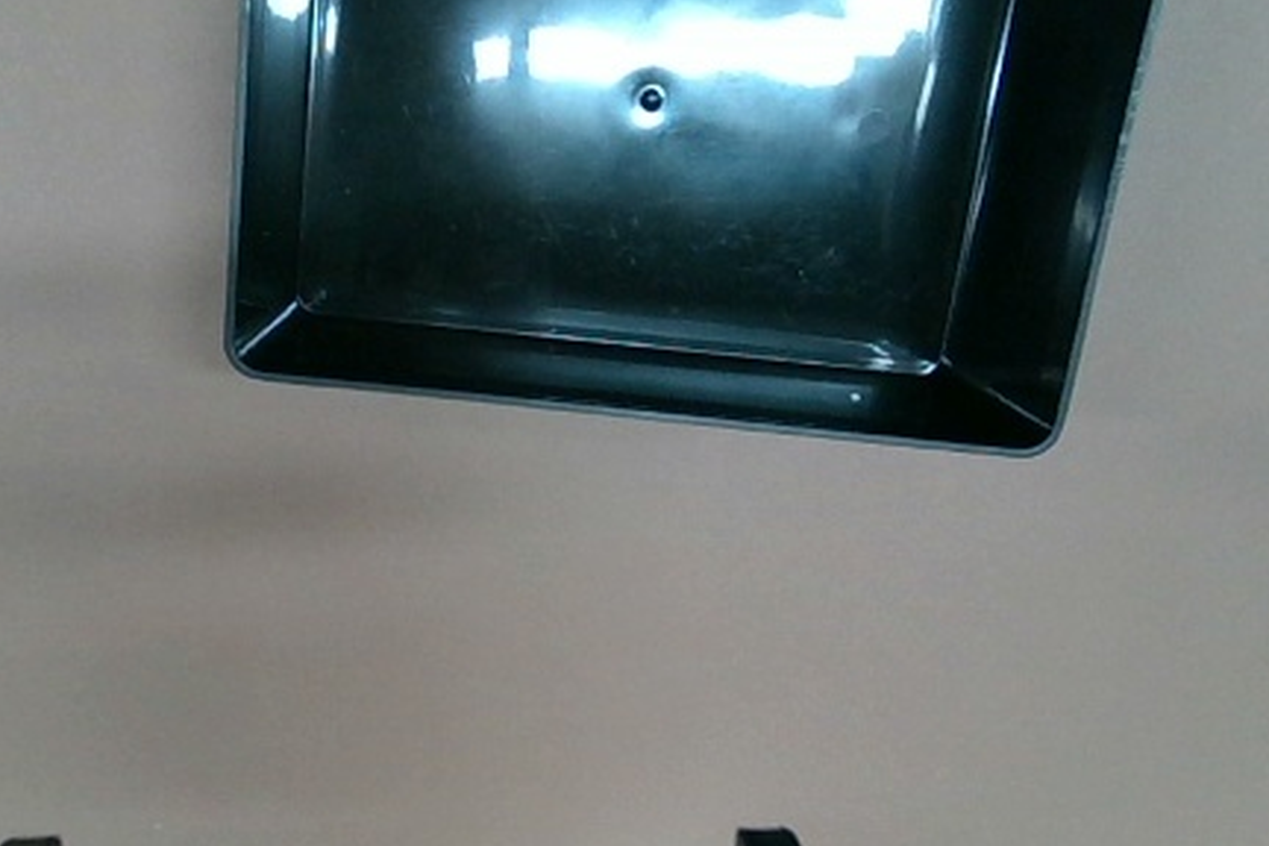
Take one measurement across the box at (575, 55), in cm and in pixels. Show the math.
Real span ≈ 32.8 cm
Edges: (244, 21), (1130, 112)
Apparent span = √((1130 − 244)² + (112 − 21)²) = 891 px
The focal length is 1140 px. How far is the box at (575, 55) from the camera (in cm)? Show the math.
Depth = focal length × real span ÷ apparent span = 1140 × 32.8 ÷ 891 = 42.0 cm
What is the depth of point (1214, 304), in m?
0.515
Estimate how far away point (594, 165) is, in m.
0.507
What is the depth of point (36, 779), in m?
0.595
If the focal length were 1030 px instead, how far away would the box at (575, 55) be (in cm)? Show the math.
Depth = focal length × real span ÷ apparent span = 1030 × 32.8 ÷ 891 = 37.9 cm
